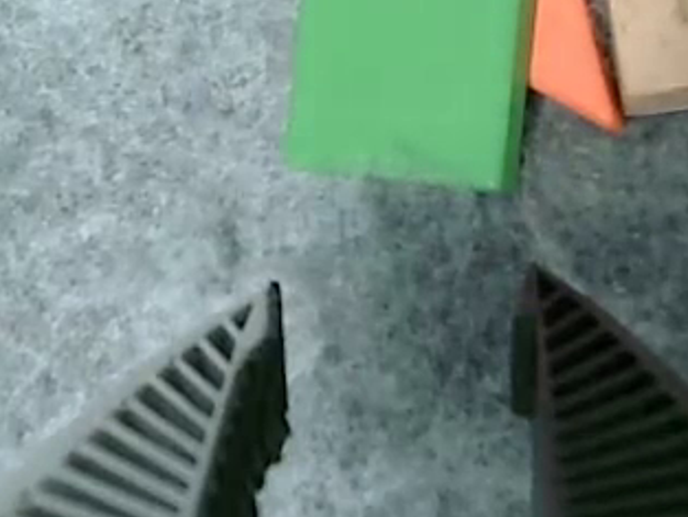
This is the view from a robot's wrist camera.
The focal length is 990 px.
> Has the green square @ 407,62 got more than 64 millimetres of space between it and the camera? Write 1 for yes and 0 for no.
1
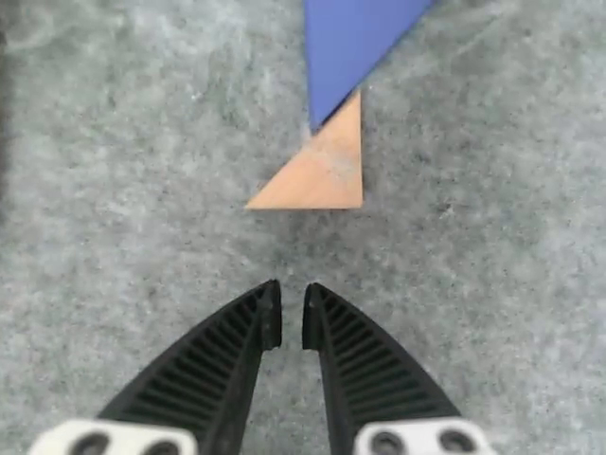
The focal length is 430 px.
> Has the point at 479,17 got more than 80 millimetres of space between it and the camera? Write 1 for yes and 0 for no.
1
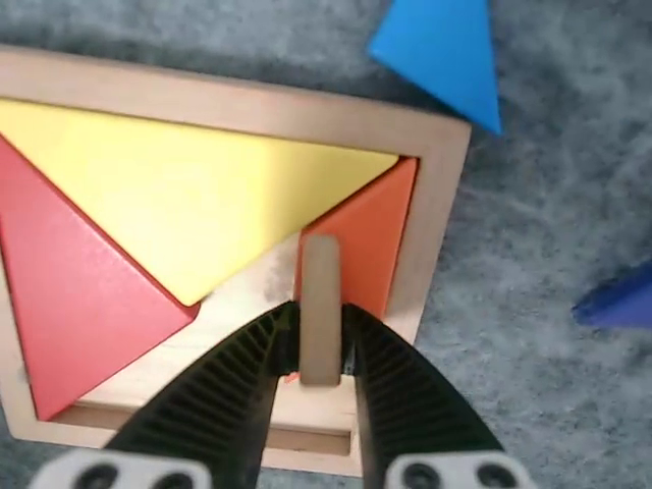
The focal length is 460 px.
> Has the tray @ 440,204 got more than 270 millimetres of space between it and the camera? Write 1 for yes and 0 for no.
0
